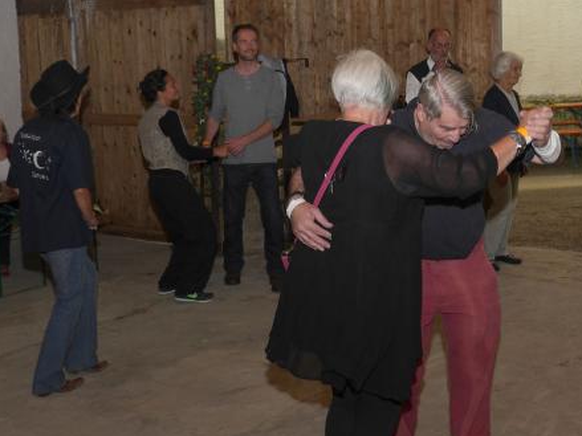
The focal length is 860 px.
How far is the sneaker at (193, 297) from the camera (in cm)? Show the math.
Opposite edges: (173, 296), (213, 296)
True span across the line of sight: about 27.0 cm
Apparent span = 213 - 173 = 40 px
Depth = focal length * true span / apparent span = 860 * 27.0 / 40 = 580.5 cm
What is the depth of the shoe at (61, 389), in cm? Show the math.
Opposite edges: (33, 393), (84, 381)
True span across the line of sight: about 26.3 cm
Apparent span = sqrt((84 - 33)^2 + (393 - 381)^2) = 52 px
Depth = focal length * true span / apparent span = 860 * 26.3 / 52 = 435.0 cm
